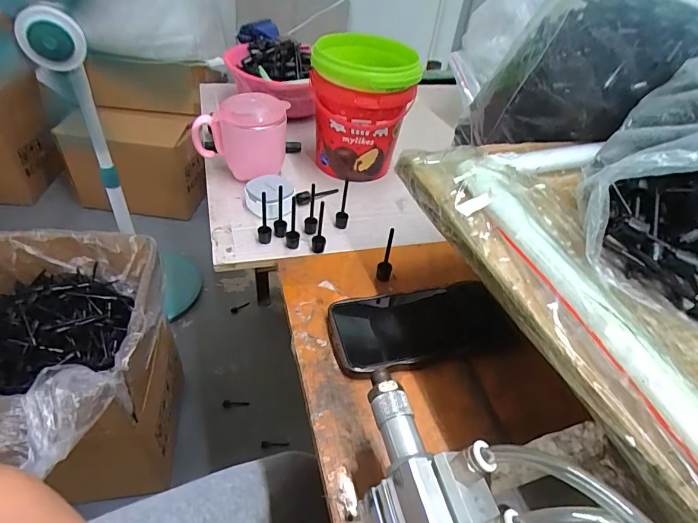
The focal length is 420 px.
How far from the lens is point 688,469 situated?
0.574ft

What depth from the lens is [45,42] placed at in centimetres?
77.7

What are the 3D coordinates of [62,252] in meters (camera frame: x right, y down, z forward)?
(-0.570, -0.018, 0.842)

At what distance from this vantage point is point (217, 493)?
0.44 m

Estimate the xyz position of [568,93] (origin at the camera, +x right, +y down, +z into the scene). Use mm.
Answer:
(212, -162, 408)

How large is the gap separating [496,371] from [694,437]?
7.91 inches

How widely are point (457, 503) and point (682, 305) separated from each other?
0.18 m

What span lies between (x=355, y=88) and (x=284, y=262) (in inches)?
8.51

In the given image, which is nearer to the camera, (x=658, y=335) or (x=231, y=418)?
(x=658, y=335)

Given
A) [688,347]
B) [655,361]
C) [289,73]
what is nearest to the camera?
[655,361]

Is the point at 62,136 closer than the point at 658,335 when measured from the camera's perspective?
No

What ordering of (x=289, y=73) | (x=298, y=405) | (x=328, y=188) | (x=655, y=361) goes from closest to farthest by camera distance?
(x=655, y=361)
(x=328, y=188)
(x=289, y=73)
(x=298, y=405)

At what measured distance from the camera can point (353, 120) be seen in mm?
515

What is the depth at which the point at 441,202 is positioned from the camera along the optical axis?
322 mm

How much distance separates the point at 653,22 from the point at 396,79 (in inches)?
9.69

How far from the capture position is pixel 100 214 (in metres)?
1.63

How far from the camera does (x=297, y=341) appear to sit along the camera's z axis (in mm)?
374

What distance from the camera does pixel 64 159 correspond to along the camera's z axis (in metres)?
1.53

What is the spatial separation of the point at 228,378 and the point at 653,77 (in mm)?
1092

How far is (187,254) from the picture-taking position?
151.6cm

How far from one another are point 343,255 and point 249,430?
2.435 ft

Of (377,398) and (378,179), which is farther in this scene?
(378,179)

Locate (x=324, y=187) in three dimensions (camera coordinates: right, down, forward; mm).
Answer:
(-31, -97, 553)
